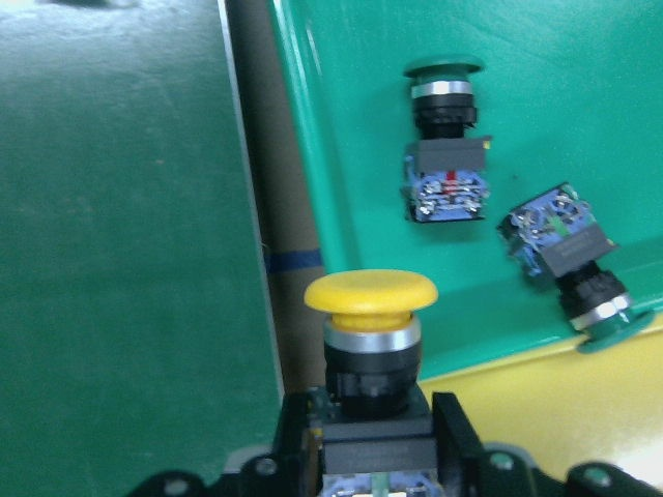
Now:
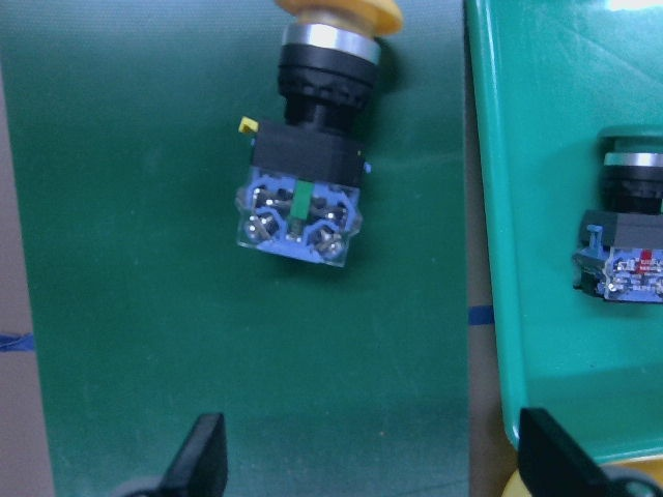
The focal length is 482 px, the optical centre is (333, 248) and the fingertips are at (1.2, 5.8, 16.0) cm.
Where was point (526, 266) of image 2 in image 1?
[358, 204]
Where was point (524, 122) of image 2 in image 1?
[339, 70]
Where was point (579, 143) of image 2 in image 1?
[394, 83]
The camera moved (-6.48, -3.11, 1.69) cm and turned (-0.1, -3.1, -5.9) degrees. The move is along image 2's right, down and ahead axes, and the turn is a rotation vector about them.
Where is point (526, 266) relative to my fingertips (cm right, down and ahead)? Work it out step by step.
Same point in image 1: (358, 204)
Lens distortion: small
With the camera's turn undone = (358, 204) rotated by (0.1, 3.1, 5.9) degrees = (389, 207)
Disparity in x = 389 - 526 = -137 px
Pixels from centre = 389 - 333 = 56 px
Depth = (focal length · move right - pixels from centre · move ahead) / disparity = (482 · (-6.48) - 56 · 1.69) / (-137) = (-3123.36 - 94.64) / (-137) = -3218 / (-137) = 23.5 cm
Right of the camera = (x - centre x) · depth / focal length = (526 - 333) · 23.5 / 482 = 9.4 cm
Down from the camera = (y - centre y) · depth / focal length = (266 - 248) · 23.5 / 482 = 0.9 cm
From the fingertips = (right, down, depth) - fingertips = (9.4, 0.9, 23.5) - (1.2, 5.8, 16.0) = (8.2, -4.9, 7.5) cm
Is that point where the fingertips would close? no
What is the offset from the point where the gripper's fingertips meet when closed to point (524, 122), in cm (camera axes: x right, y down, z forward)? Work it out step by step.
Same point in image 1: (339, 70)
Lens distortion: small
With the camera's turn undone = (339, 70) rotated by (0.1, 3.1, 5.9) degrees = (383, 71)
Disparity in x = 383 - 524 = -141 px
Pixels from centre = 383 - 333 = 50 px
Depth = (focal length · move right - pixels from centre · move ahead) / disparity = (482 · (-6.48) - 50 · 1.69) / (-141) = (-3123.36 - 84.5) / (-141) = -3207.86 / (-141) = 22.8 cm
Right of the camera = (x - centre x) · depth / focal length = (524 - 333) · 22.8 / 482 = 9.0 cm
Down from the camera = (y - centre y) · depth / focal length = (122 - 248) · 22.8 / 482 = -6.0 cm
From the fingertips = (right, down, depth) - fingertips = (9.0, -6.0, 22.8) - (1.2, 5.8, 16.0) = (7.8, -11.8, 6.8) cm
Is that point where the fingertips would close? no
